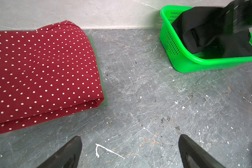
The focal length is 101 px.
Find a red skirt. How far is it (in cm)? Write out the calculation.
Position in the image: (41, 70)
Edge pixels: (30, 30), (47, 120)
Size in the image = sqrt((47 - 30)^2 + (120 - 30)^2) = 92 px
Actual size ≈ 19.6 cm
Distance = focal length * actual size / size in the image = 101 * 19.6 / 92 = 21.5 cm
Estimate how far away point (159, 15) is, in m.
0.446
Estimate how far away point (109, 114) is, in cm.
25.5
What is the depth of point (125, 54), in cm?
36.2
